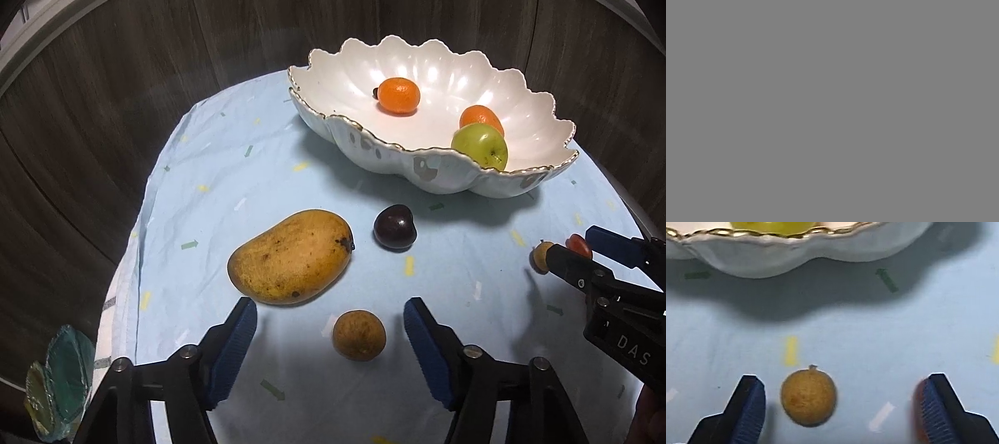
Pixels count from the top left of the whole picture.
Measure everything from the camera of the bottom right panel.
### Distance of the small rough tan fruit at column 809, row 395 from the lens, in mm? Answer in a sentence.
It's about 132 millimetres away.

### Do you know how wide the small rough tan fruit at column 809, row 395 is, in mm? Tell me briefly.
23 millimetres

